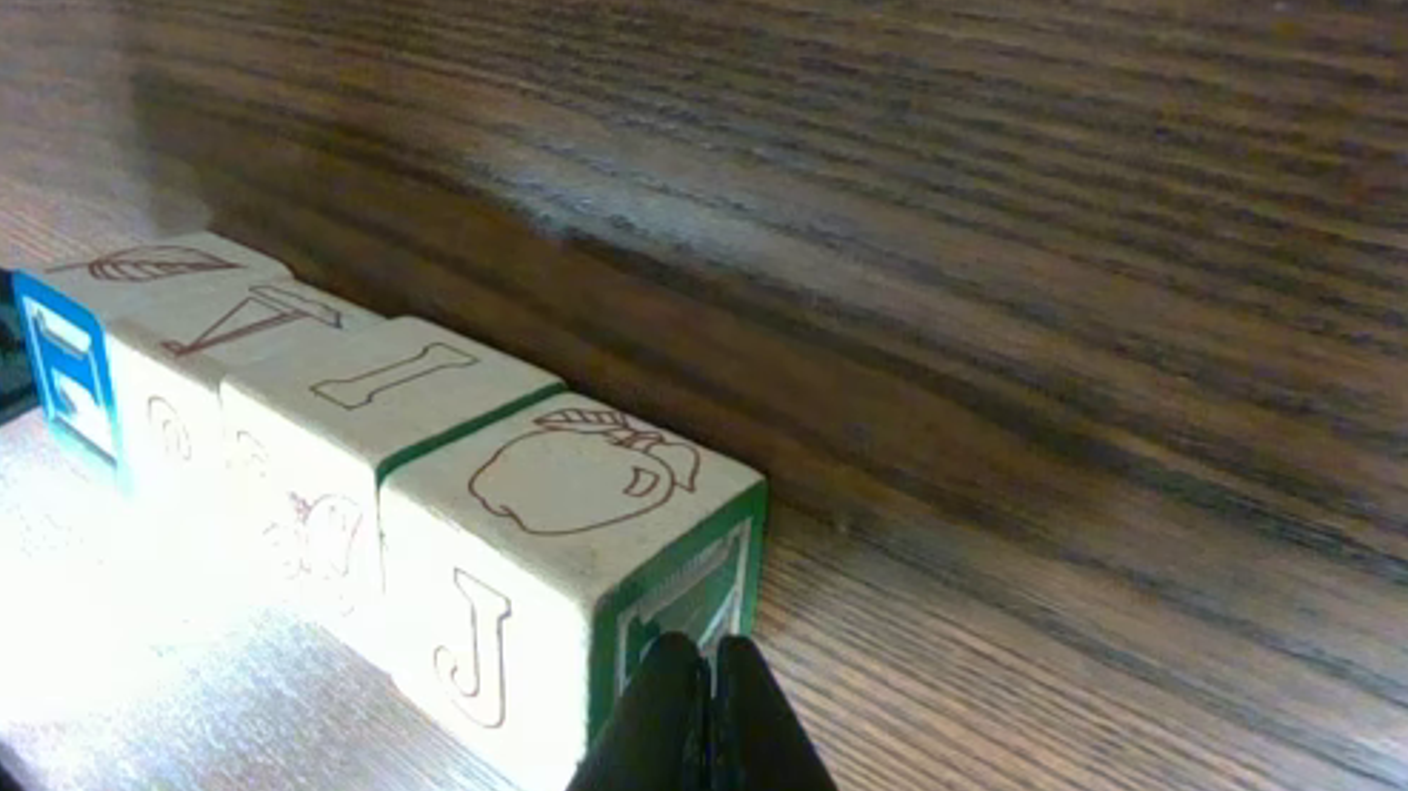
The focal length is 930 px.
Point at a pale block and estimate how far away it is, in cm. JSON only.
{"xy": [569, 524], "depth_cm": 9.1}
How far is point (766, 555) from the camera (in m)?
0.111
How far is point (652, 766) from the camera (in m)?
0.066
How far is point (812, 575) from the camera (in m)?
0.108
